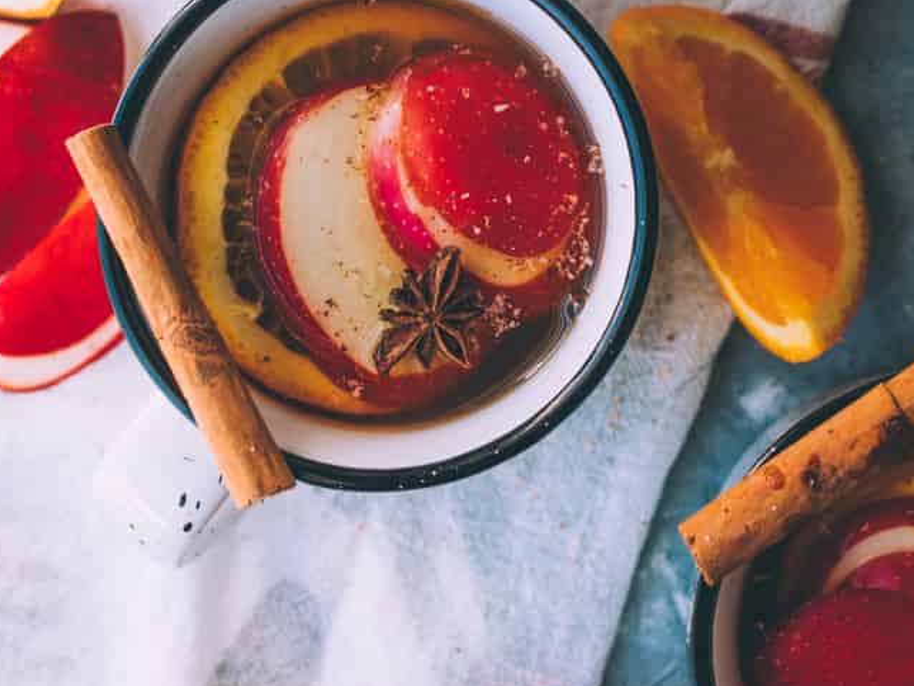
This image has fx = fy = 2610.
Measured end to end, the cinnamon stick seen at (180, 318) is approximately 0.061 m.
